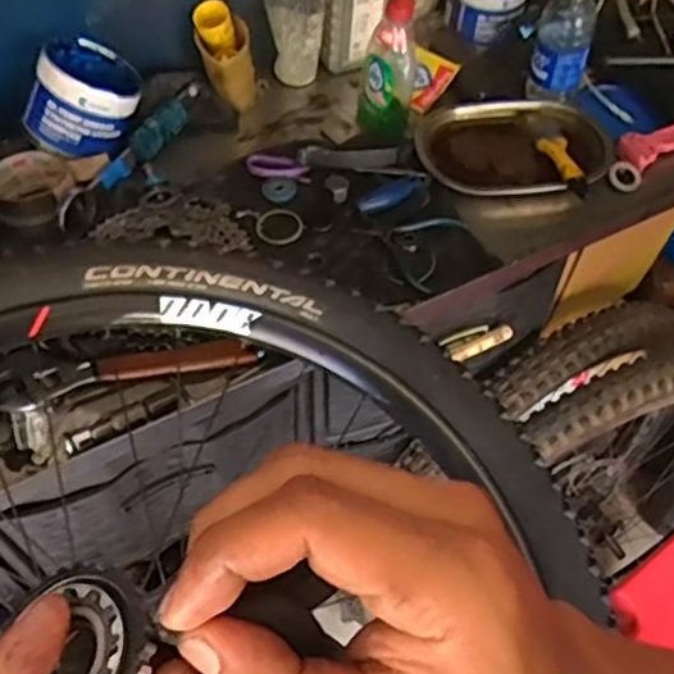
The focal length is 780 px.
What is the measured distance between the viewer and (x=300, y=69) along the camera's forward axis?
945 mm

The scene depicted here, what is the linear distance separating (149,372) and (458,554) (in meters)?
0.541

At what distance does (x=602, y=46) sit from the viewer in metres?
0.994

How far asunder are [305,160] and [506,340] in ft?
0.999

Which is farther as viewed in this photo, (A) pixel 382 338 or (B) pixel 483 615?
(A) pixel 382 338

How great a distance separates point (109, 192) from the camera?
2.710 ft

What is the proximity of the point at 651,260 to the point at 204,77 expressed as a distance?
2.394 feet

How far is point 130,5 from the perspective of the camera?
843mm

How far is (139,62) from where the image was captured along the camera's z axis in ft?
2.909

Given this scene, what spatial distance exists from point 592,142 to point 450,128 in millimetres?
166

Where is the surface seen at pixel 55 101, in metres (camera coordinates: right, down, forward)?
(-0.281, -0.235, 0.794)

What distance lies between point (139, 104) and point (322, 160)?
0.206 metres

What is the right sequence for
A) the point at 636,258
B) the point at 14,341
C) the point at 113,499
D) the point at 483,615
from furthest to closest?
the point at 636,258 → the point at 113,499 → the point at 14,341 → the point at 483,615

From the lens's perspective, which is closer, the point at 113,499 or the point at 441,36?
the point at 113,499

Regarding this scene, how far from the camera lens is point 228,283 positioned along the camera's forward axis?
26.06 inches

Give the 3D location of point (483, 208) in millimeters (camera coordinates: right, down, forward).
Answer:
(166, -145, 877)

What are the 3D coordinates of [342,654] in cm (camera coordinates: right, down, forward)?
(0.2, 8.8, 21.5)

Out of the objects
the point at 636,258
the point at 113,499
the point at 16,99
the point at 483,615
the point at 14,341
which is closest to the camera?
the point at 483,615

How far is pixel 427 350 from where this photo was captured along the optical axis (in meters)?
0.673

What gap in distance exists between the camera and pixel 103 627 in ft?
0.677

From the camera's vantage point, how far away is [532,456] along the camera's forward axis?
0.647 metres

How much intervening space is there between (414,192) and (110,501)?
0.447 metres
